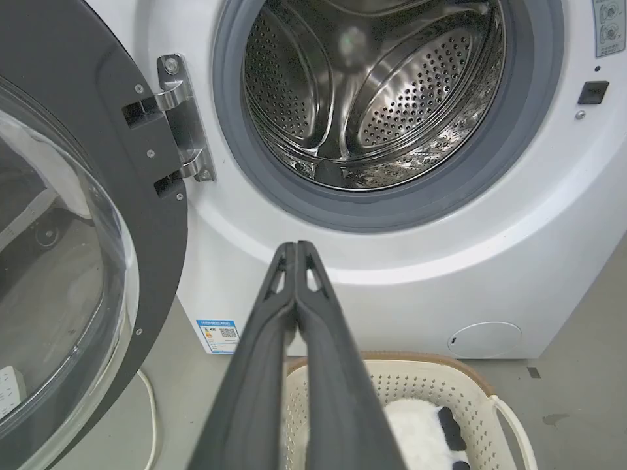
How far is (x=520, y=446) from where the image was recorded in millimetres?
356

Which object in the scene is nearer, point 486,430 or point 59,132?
point 59,132

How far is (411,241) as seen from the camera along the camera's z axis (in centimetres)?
43.7

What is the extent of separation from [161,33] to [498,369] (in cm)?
72.4

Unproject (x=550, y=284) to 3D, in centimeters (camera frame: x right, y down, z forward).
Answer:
(32.4, 6.8, 45.0)

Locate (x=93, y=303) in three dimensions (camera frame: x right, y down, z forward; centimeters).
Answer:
(-21.3, 6.7, 29.3)

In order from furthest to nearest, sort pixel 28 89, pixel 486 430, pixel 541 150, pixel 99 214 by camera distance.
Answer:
pixel 486 430, pixel 541 150, pixel 99 214, pixel 28 89

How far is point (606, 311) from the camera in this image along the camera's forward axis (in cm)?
67.0

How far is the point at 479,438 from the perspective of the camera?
0.436 metres

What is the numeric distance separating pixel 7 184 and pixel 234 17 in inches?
9.10

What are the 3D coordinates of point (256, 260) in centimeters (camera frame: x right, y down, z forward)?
(-8.2, 3.7, 44.7)

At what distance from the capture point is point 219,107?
331 millimetres

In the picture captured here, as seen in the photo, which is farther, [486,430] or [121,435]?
[121,435]

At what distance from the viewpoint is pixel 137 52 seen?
285 millimetres

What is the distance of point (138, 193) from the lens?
0.950 ft

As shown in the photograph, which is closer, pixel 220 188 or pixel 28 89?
pixel 28 89

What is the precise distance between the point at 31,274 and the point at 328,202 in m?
0.331

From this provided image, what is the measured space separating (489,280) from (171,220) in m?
0.417

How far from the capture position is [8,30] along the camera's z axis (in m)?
0.178

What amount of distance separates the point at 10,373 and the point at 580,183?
0.602m

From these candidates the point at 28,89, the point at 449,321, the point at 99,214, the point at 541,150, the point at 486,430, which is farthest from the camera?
the point at 449,321

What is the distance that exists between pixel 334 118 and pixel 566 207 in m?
0.471

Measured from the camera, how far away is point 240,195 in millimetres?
403
